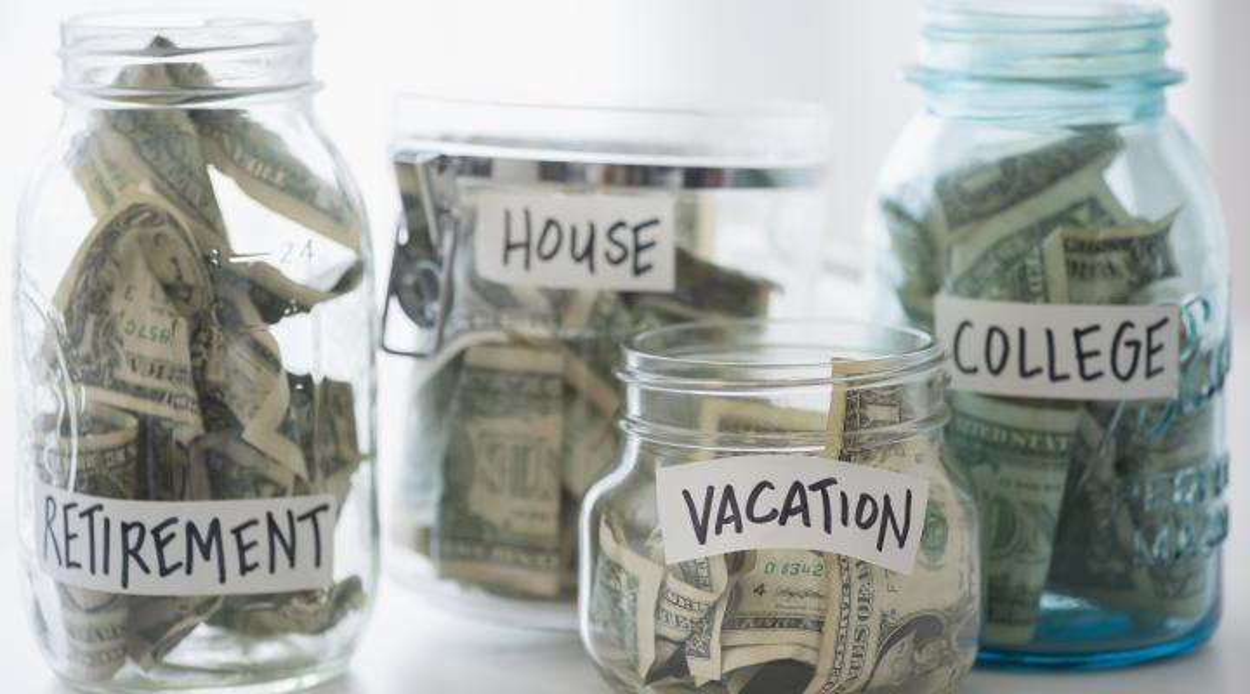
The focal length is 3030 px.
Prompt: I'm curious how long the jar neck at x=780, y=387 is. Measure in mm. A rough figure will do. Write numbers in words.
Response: eighty-one millimetres

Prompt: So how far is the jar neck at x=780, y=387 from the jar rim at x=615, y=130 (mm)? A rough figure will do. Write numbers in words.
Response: one hundred twenty-five millimetres

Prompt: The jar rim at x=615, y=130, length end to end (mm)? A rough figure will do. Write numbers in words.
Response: one hundred twenty-three millimetres

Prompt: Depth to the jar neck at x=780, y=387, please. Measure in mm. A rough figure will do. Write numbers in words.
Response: seven hundred sixty-three millimetres

